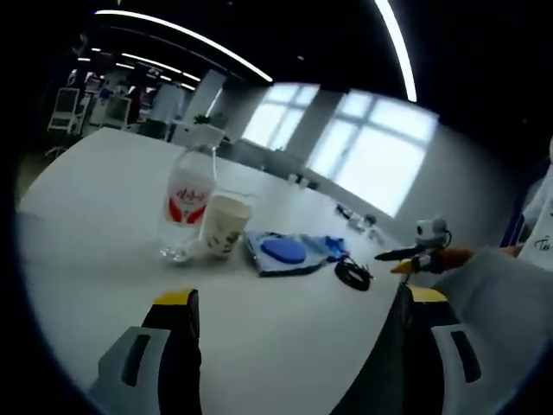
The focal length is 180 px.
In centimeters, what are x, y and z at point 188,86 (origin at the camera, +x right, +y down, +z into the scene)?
(-327.3, -391.5, 397.6)

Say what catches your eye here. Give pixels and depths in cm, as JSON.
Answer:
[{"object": "paper cup", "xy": [224, 226], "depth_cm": 23.6}, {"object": "plastic bottle", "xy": [185, 201], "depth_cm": 17.5}]

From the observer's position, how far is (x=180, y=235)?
0.191m

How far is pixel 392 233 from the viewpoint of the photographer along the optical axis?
2190 millimetres

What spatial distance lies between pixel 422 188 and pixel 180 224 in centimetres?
258.7

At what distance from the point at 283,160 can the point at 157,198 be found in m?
2.528

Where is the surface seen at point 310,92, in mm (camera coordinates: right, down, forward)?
(346, -2506, 3262)

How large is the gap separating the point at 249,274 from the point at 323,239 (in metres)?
0.257

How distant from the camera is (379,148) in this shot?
239.2 cm

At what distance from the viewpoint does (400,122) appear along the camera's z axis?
2.188 m

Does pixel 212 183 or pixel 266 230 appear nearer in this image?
pixel 212 183

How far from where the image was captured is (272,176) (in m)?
1.399

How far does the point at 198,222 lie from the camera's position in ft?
0.663

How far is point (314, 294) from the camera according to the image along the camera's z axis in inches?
11.72

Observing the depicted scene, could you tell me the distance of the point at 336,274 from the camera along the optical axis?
0.405 meters

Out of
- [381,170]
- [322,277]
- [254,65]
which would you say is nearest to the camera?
[322,277]

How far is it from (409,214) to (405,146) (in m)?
0.975

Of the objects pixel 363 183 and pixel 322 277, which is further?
pixel 363 183
